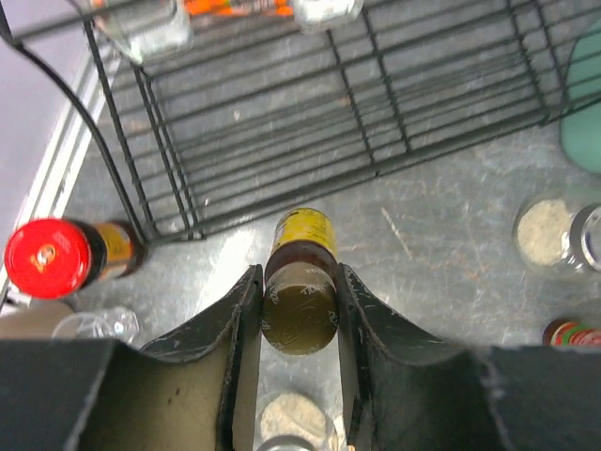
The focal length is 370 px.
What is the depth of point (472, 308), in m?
0.437
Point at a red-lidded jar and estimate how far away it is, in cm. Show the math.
Location: (54, 257)
Edge pixels: (61, 219), (84, 286)
Size in the image = √((84 - 61)² + (286 - 219)²) = 71 px
Actual size ≈ 5.8 cm
Depth = focal length × actual size / size in the image = 370 × 5.8 / 71 = 30.2 cm
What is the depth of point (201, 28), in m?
0.427
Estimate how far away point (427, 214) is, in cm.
43.5
